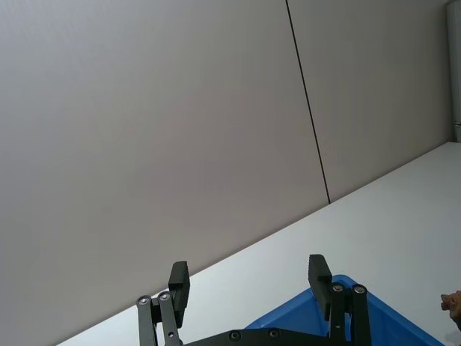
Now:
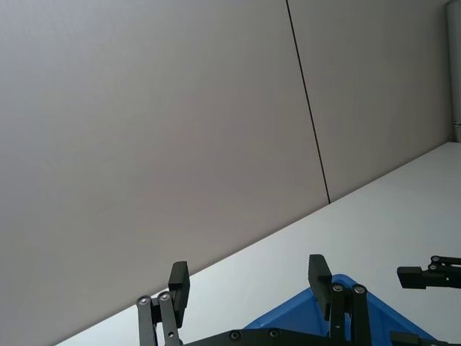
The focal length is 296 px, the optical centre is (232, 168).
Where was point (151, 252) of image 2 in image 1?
[152, 252]
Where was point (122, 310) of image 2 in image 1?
[123, 310]
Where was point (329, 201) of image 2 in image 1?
[329, 201]
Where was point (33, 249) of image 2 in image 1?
[34, 250]
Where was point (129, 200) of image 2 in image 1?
[130, 200]
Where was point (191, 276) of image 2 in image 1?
[191, 276]
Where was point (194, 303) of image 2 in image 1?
[195, 303]
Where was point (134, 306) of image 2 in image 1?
[135, 306]
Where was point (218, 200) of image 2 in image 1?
[219, 200]
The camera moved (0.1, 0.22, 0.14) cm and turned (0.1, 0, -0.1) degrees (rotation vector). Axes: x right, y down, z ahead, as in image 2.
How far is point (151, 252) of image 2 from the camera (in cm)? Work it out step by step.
Same point in image 1: (152, 252)
Lens distortion: small
Corrected for the turn = (152, 252) rotated by (-0.1, 0, 0.1) degrees = (152, 252)
Shift in x = 152 − 151 = 1 px, too small to triangulate
Depth ≈ 54.7 cm
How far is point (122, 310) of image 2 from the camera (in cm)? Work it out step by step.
Same point in image 1: (123, 310)
Lens distortion: small
Corrected for the turn = (123, 310) rotated by (-0.1, 0, 0.1) degrees = (123, 310)
Shift in x = 123 − 122 = 1 px, too small to triangulate
Depth ≈ 53.9 cm
